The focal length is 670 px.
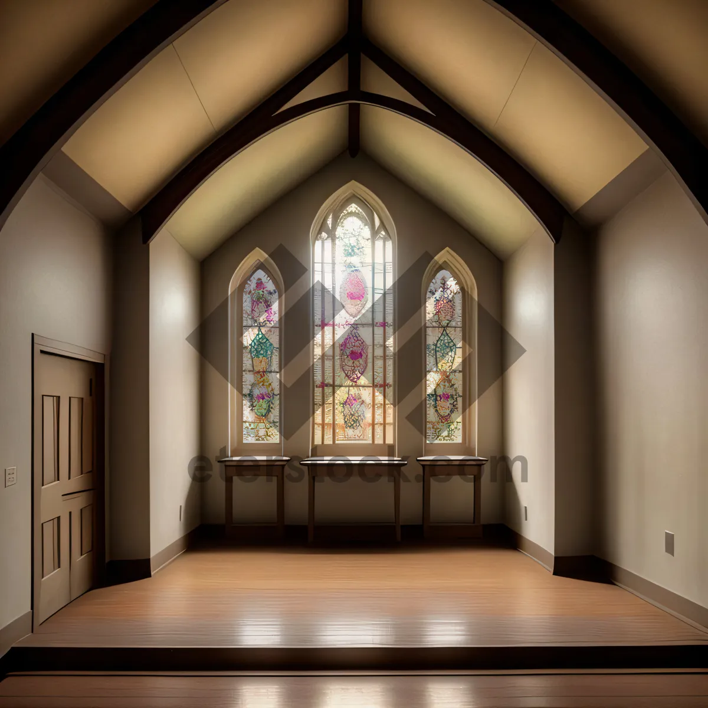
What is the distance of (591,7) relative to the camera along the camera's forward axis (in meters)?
3.50

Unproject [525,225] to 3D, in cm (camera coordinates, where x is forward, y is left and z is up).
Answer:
(572, -146, 110)

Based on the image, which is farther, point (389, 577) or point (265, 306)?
point (265, 306)

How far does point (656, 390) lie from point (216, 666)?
3.14m

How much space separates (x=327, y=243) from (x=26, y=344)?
3.62 meters

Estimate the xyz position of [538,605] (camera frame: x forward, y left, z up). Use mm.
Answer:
(4387, -1210, -1642)

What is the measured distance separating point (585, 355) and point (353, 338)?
240 centimetres

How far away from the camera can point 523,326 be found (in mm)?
6094

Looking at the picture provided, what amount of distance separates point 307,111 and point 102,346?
2346mm

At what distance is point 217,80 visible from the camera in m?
4.43

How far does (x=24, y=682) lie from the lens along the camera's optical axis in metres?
3.44

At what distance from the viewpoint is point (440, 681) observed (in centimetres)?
346

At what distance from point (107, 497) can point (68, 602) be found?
820 mm

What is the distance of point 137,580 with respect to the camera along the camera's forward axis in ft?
16.4

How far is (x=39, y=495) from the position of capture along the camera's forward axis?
13.0 ft

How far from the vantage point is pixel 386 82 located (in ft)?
17.6

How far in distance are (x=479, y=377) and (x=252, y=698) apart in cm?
414

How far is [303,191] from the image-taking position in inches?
269

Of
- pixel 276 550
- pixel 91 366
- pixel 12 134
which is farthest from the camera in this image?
pixel 276 550

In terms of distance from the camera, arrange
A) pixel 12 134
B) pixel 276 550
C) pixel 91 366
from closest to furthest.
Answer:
pixel 12 134
pixel 91 366
pixel 276 550

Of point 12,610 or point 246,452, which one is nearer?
point 12,610

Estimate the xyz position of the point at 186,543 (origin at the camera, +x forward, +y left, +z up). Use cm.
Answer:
(610, 153, -172)

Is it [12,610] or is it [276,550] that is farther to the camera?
[276,550]
